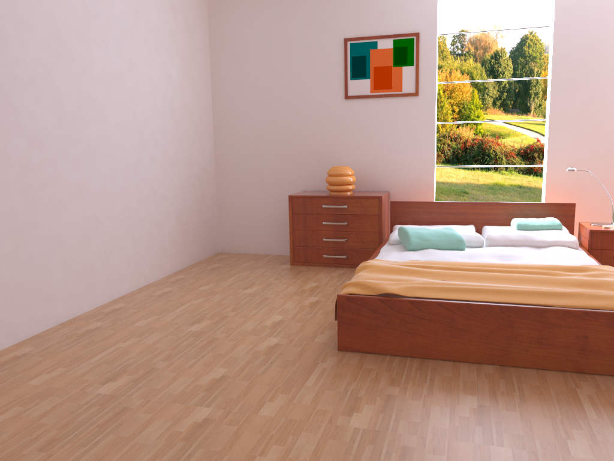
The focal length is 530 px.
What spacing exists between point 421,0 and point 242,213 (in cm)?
247

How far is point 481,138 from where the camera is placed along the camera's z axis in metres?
6.41

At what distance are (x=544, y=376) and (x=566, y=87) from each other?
2738mm

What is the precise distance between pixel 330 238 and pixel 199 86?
185cm

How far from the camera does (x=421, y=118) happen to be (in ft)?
15.0

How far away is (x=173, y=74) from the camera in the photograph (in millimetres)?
4421

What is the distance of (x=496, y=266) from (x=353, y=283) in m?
0.87

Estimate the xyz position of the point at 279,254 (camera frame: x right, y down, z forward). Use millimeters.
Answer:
(-264, 235, 5148)

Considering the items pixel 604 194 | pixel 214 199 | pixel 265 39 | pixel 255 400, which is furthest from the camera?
pixel 214 199

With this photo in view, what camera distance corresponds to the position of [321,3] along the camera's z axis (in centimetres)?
466

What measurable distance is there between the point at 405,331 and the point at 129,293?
7.17ft

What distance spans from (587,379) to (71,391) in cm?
228

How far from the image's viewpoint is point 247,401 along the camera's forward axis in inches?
86.9

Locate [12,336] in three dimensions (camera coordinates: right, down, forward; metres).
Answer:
(-1.61, 0.58, 2.91)

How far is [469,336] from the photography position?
8.29ft

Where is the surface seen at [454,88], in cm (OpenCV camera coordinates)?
(178, -170, 639)

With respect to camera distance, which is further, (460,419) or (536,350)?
(536,350)

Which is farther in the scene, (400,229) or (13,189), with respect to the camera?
(400,229)

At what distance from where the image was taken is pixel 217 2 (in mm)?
4921

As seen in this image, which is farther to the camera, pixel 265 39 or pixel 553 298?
pixel 265 39

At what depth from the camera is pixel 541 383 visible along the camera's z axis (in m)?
2.32

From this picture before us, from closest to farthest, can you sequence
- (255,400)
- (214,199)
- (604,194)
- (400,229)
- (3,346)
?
(255,400)
(3,346)
(400,229)
(604,194)
(214,199)

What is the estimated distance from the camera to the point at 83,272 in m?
3.44
